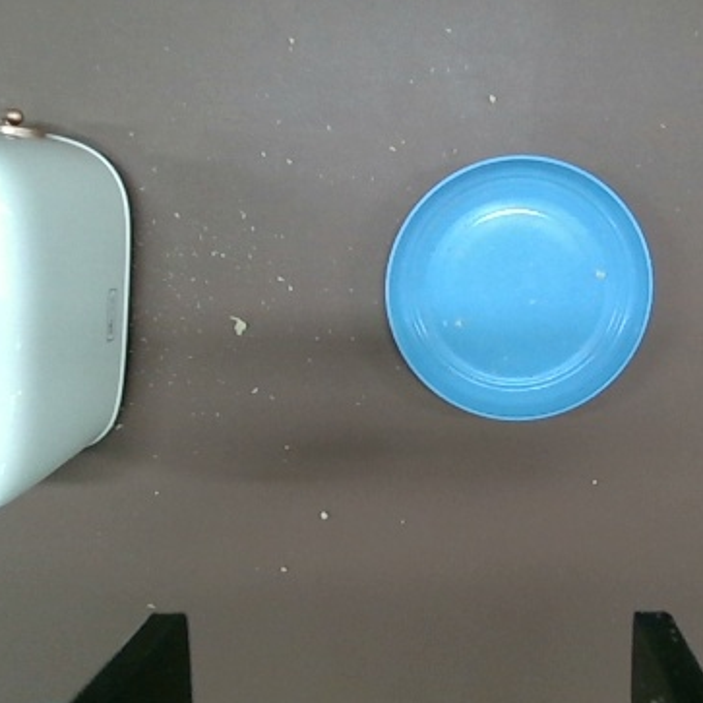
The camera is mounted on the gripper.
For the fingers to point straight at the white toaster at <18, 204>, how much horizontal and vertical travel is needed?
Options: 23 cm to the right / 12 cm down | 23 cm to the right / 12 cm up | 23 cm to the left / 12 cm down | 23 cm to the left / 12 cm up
23 cm to the left / 12 cm up

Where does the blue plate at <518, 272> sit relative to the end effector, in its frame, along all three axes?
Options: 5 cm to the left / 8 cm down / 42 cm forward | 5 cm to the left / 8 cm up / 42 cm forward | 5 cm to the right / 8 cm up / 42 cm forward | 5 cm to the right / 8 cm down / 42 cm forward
5 cm to the right / 8 cm up / 42 cm forward

